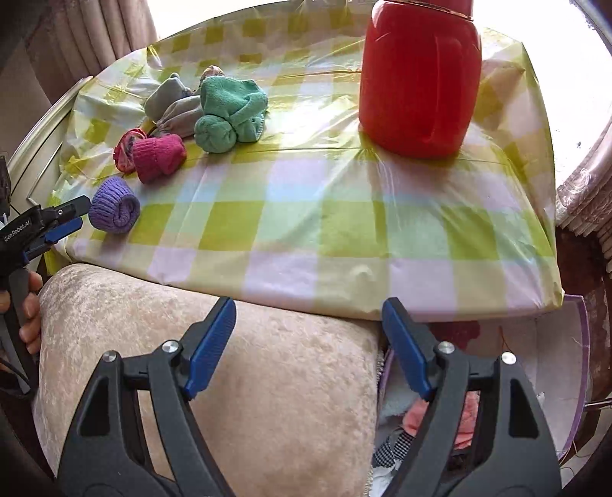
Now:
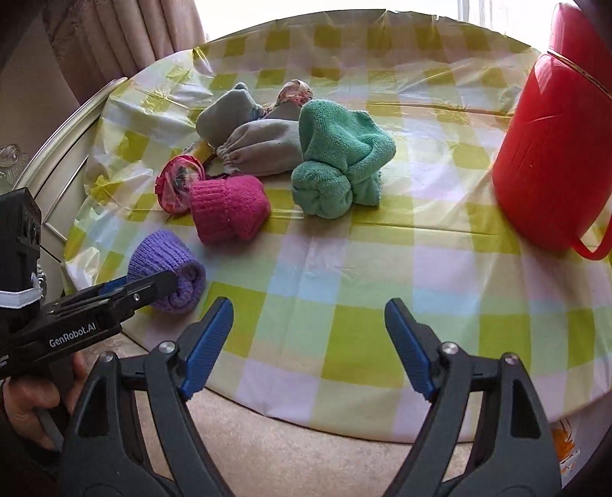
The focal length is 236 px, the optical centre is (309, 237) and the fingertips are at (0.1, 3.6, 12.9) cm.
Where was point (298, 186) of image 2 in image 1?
[197, 132]
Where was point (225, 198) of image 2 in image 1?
[154, 147]
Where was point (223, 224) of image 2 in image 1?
[152, 164]
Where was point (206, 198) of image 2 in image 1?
[142, 148]
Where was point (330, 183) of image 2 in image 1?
[214, 126]
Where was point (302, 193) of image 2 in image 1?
[199, 136]
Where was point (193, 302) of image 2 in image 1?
[131, 223]
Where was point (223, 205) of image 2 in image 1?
[152, 151]
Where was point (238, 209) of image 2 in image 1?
[161, 153]
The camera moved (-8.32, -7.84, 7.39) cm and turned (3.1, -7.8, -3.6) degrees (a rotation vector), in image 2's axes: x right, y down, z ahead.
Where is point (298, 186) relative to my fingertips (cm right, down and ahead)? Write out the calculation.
Match in image 1: (197, 132)
Lens distortion: too large to triangulate
Estimated depth: about 18.6 cm
Right of the camera = (x - centre x) * depth / focal length = (298 - 309) * 18.6 / 236 = -0.9 cm
Down from the camera = (y - centre y) * depth / focal length = (186 - 237) * 18.6 / 236 = -4.0 cm
From the fingertips = (right, down, depth) - fingertips = (-0.9, -4.0, 18.6) - (0.1, 3.6, 12.9) = (-1.0, -7.6, 5.7) cm
Is that point where the fingertips would close? no
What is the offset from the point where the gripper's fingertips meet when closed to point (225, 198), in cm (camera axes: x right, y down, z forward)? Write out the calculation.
Match in image 1: (154, 147)
Lens distortion: too large to triangulate
Estimated depth: about 19.0 cm
Right of the camera: about -7.1 cm
Down from the camera: about -3.4 cm
From the fingertips = (right, down, depth) - fingertips = (-7.1, -3.4, 19.0) - (0.1, 3.6, 12.9) = (-7.2, -7.0, 6.1) cm
Is that point where the fingertips would close? no
